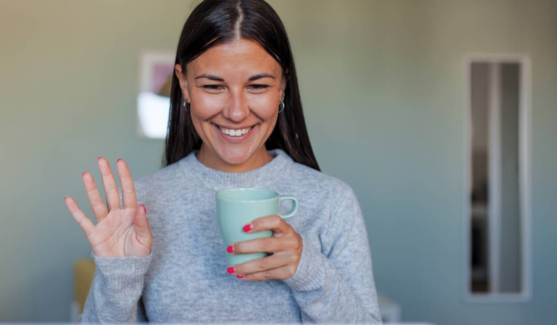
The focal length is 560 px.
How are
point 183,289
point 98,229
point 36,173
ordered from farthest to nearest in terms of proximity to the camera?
point 36,173, point 183,289, point 98,229

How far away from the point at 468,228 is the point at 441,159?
0.48 meters

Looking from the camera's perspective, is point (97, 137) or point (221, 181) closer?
point (221, 181)

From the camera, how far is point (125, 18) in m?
3.45

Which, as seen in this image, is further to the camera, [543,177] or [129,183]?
[543,177]

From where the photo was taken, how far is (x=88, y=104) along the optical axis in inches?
135

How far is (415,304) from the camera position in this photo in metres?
3.66

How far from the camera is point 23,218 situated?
11.3ft

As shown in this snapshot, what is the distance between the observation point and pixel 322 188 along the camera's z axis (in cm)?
126

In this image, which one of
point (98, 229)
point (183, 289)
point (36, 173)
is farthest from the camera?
point (36, 173)

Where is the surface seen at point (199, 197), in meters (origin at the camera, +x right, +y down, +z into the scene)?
(-0.18, 0.08, 1.28)

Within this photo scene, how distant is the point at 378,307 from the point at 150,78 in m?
2.61

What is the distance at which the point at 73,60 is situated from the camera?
343cm

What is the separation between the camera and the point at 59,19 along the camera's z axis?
341 cm

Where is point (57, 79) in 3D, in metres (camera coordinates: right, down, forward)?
(-1.36, -0.51, 3.42)

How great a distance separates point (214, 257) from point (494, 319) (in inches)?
120

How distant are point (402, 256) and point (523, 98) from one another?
1.28 meters

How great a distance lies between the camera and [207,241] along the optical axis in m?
1.23

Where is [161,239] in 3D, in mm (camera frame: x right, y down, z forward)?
(-261, 171, 1239)

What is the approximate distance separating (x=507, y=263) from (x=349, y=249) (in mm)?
2861

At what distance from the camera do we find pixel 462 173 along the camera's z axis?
365 centimetres

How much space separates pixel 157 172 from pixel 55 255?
2412 mm

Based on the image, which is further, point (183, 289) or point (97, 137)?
point (97, 137)
